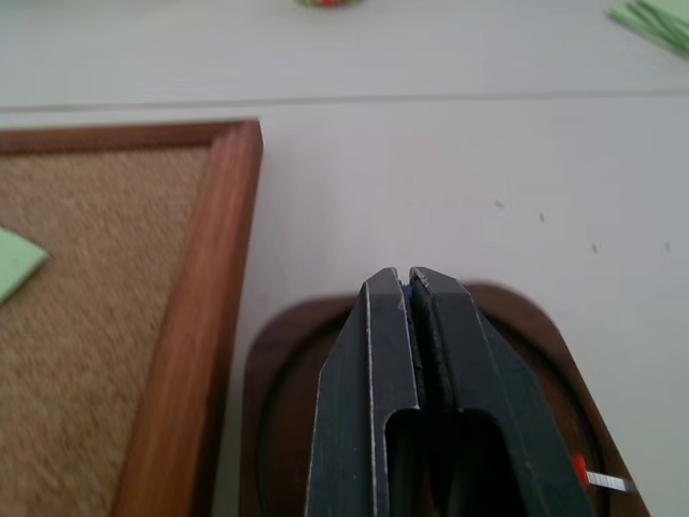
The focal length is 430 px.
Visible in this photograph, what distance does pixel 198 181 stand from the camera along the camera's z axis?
173 mm

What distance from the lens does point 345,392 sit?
2.42 inches

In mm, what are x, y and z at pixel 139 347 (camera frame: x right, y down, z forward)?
(-59, 26, 123)

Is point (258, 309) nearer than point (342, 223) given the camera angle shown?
Yes

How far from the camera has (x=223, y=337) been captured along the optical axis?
0.125 m

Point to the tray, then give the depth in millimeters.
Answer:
(270, 357), 121 millimeters

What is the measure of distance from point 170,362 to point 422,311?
77mm

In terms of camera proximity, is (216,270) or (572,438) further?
(216,270)

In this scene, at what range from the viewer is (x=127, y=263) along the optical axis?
144 millimetres

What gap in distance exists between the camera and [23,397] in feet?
0.373

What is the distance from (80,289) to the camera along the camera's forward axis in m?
0.137

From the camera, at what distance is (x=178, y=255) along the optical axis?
14.6cm

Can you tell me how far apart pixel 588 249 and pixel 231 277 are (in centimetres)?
13.4

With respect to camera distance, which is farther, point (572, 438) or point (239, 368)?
point (239, 368)

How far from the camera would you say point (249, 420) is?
111 millimetres

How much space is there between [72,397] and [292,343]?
2.41 inches

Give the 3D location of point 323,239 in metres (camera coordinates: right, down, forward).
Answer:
(-0.007, -0.007, 0.163)

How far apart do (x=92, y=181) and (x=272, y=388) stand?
12.2 cm
